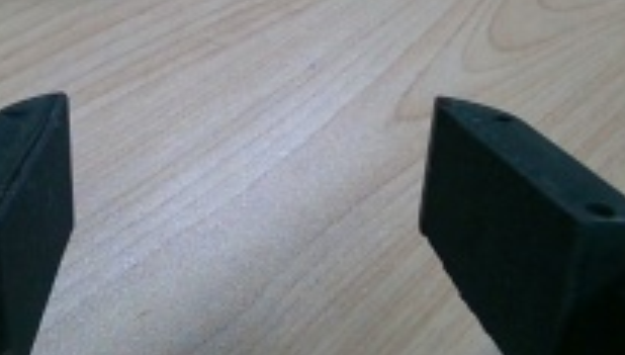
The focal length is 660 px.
Relative to the camera, point (587, 195) sits at a depth of 0.079 meters.
Measured from the camera, point (444, 50) sits behind point (477, 210) by 0.109 meters.
Between point (198, 344) and point (517, 150), the more distant from the lens is point (198, 344).
Between point (283, 174) and point (493, 98), the one lying at greater depth is point (493, 98).
